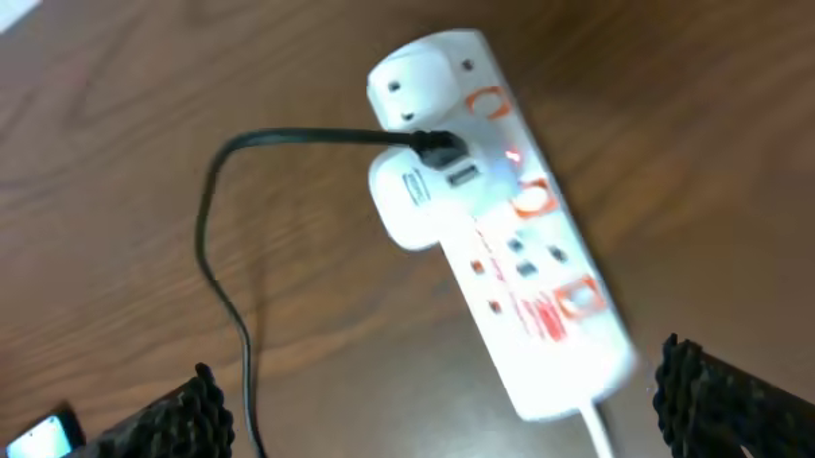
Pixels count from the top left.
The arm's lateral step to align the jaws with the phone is 29.3 centimeters to the left.
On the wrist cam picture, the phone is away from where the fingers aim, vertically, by 21.0 centimeters down.
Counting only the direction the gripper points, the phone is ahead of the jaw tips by 16.9 centimeters.
